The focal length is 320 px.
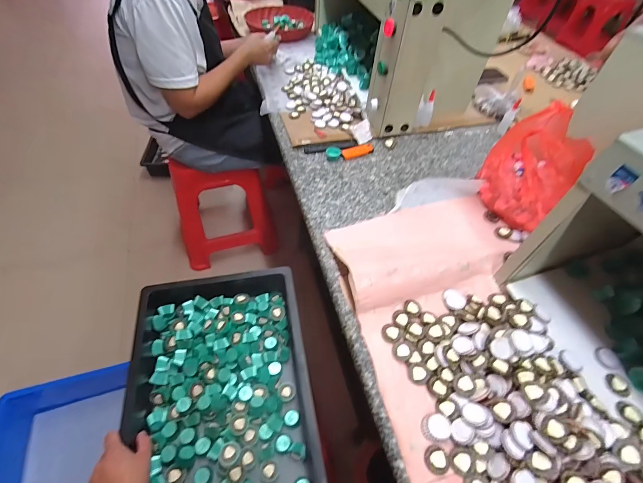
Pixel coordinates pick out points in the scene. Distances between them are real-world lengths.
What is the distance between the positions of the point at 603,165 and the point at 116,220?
167.2cm

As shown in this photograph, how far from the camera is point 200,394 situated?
594 millimetres

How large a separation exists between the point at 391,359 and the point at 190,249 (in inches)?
42.37

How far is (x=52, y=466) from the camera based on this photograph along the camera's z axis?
0.96 metres

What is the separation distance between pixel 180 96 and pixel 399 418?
0.89 m

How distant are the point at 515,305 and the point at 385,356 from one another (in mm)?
221

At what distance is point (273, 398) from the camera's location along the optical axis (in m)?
0.61

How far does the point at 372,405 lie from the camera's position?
41.6 centimetres

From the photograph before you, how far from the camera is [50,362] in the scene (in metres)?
1.36

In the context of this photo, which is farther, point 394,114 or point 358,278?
point 394,114

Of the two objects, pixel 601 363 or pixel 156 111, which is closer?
pixel 601 363

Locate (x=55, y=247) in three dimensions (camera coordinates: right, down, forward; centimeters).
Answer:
(-121.3, 2.6, 144.9)

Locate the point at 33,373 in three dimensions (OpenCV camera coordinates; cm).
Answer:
(-122.7, 56.0, 135.4)

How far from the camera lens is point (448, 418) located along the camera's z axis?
397mm

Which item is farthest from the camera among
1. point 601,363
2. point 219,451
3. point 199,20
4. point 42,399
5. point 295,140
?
point 42,399

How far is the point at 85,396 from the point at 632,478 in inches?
54.58

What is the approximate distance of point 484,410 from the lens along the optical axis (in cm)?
38.7

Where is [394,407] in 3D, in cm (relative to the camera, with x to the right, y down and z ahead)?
(9.4, 21.5, 41.0)

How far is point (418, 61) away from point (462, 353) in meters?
0.58

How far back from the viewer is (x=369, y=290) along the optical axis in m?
0.48

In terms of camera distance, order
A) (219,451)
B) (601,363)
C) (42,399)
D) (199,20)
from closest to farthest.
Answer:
(601,363), (219,451), (199,20), (42,399)

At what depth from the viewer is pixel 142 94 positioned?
901mm

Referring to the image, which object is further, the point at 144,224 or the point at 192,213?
the point at 144,224
